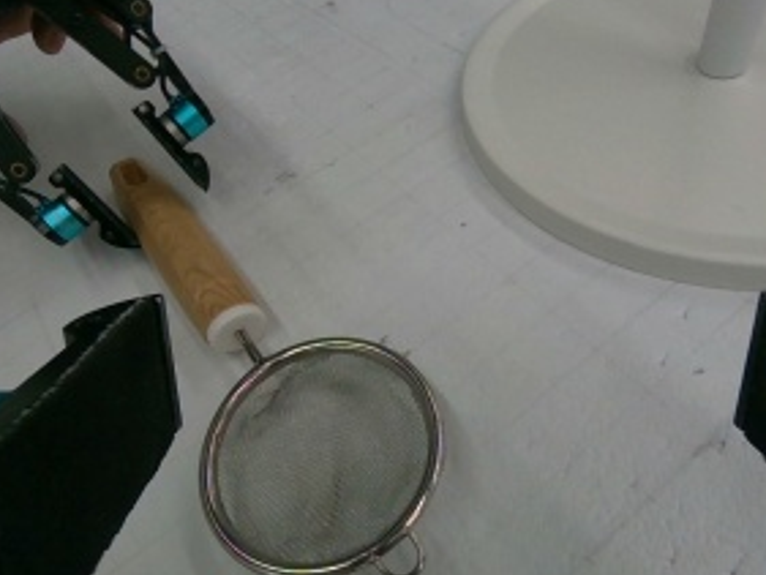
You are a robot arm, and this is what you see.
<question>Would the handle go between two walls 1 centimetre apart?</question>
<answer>nope</answer>
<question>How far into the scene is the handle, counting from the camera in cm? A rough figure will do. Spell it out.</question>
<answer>twenty-one centimetres</answer>
